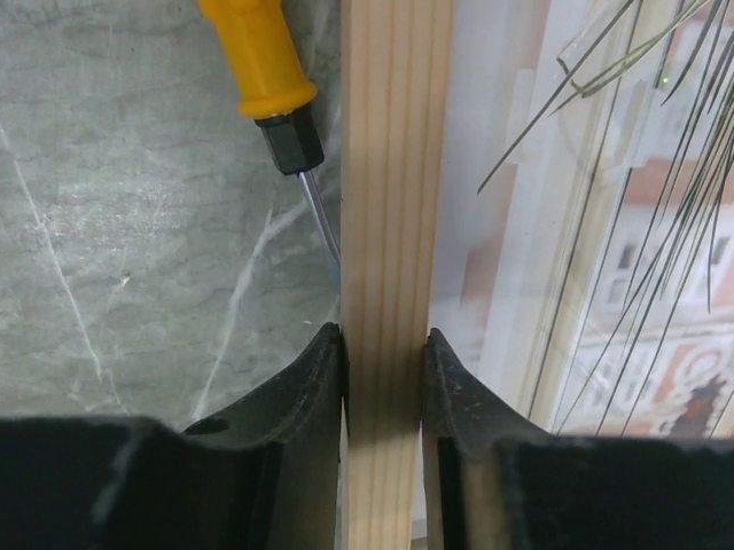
Prompt: Judging from the image, how far is point (x=405, y=155) from point (x=174, y=331) in m?
Response: approx 0.096 m

Prompt: Judging from the image, how far is point (x=138, y=387) from point (x=0, y=355) in m?
Response: approx 0.038 m

Prompt: Judging from the image, how far is point (x=305, y=372) from point (x=237, y=332) in m?
Response: approx 0.066 m

Prompt: Which is further off, point (x=405, y=155) or point (x=375, y=470)?
Response: Point (x=375, y=470) is the farther one.

